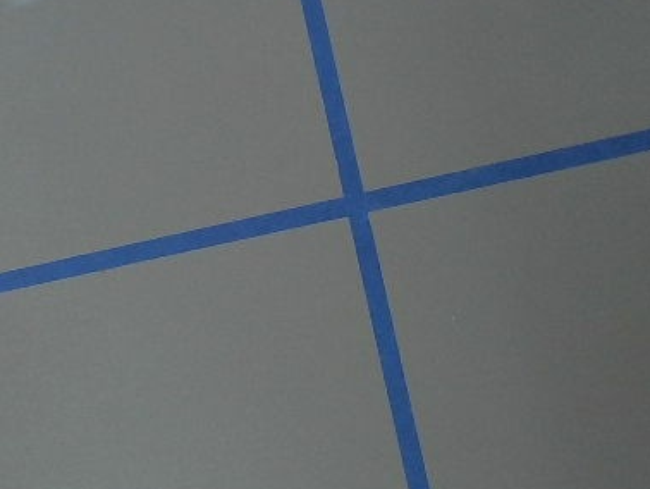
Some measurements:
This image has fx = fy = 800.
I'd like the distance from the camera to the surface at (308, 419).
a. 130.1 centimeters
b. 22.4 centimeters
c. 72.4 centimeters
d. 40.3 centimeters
d

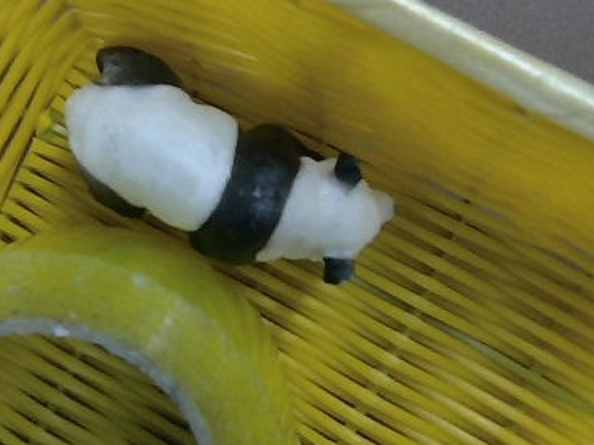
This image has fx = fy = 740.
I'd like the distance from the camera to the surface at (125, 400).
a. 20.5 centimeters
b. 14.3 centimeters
a

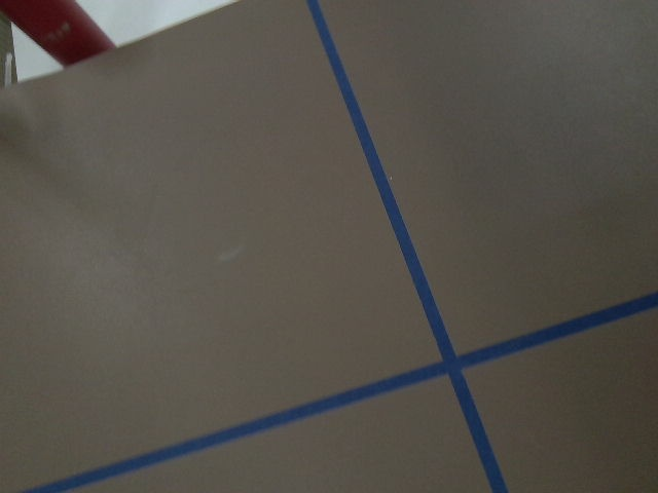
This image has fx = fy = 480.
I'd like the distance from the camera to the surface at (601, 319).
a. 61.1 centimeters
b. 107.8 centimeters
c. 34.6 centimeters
c

